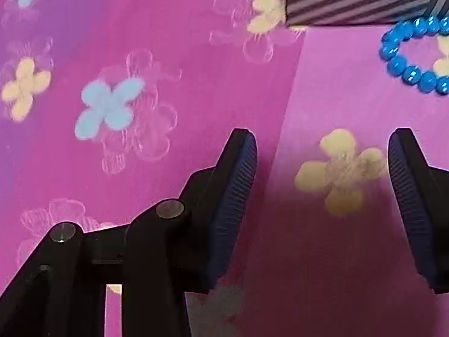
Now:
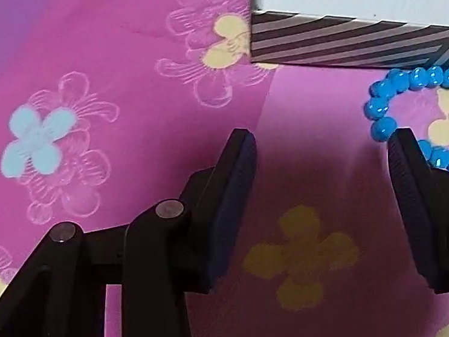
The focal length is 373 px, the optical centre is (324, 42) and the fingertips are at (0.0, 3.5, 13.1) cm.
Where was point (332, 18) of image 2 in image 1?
out of view
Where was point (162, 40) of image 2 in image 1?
[211, 18]
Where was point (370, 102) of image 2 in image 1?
[383, 47]
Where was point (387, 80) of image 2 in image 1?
[394, 30]
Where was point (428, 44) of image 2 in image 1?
out of view
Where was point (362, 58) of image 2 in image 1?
[373, 13]
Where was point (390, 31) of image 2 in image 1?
out of view
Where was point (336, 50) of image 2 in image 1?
[352, 7]
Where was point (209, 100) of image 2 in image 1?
[256, 57]
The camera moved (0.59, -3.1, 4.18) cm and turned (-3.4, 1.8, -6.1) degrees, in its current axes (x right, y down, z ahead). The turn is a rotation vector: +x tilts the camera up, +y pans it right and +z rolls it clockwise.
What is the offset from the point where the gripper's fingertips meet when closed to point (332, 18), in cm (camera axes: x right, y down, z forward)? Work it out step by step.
In image 1: out of view, so can't triangulate
Depth ≈ 12.8 cm
Right of the camera = (x − centre x) × depth ÷ focal length = (332 − 324) × 12.8 ÷ 373 = 0.3 cm
Down from the camera = (y − centre y) × depth ÷ focal length = (18 − 42) × 12.8 ÷ 373 = -0.8 cm
Offset = (right, down, depth) − fingertips = (0.3, -0.8, 12.8) − (0.0, 3.5, 13.1) = (0.3, -4.3, -0.3) cm
Would the fingertips close on that exact spot? no
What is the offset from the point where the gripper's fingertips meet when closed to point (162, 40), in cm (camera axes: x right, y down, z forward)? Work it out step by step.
In image 1: (211, 18)
Lens distortion: significant, but it mostly cancels in the depth
With the camera's turn undone = (211, 18) rotated by (3.4, -1.8, 6.1) degrees = (202, -17)
Disparity in y = -17 − 40 = -57 px
Pixels from centre = -17 − 42 = -59 px
Depth = (focal length × move down − pixels from centre × move ahead) ÷ disparity = (373 × (-3.1) − (-59) × 4.18) ÷ (-57) = (-1156.3 − (-246.62)) ÷ (-57) = -909.68 ÷ (-57) = 16.0 cm
Right of the camera ≈ -7.4 cm
Down from the camera ≈ -0.1 cm
Offset = (right, down, depth) − fingertips = (-7.4, -0.1, 16.0) − (0.0, 3.5, 13.1) = (-7.4, -3.6, 2.9) cm
Would the fingertips close on that exact spot? no
